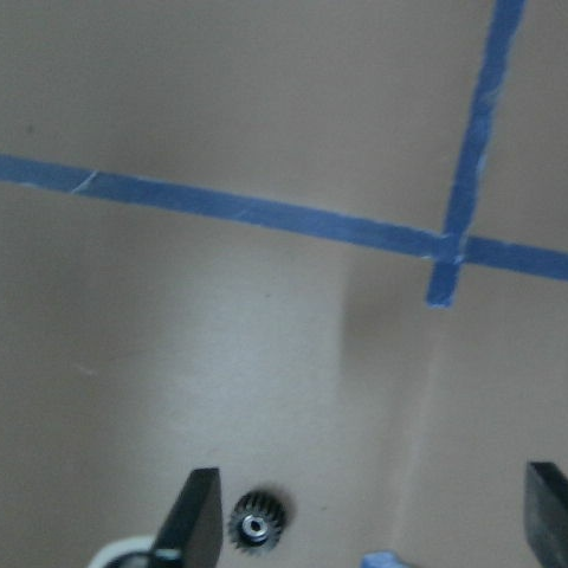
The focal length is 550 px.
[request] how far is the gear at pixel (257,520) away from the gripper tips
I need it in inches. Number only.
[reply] 3.0
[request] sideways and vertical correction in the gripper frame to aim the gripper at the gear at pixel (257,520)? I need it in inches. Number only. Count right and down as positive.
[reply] [-1.6, 1.6]
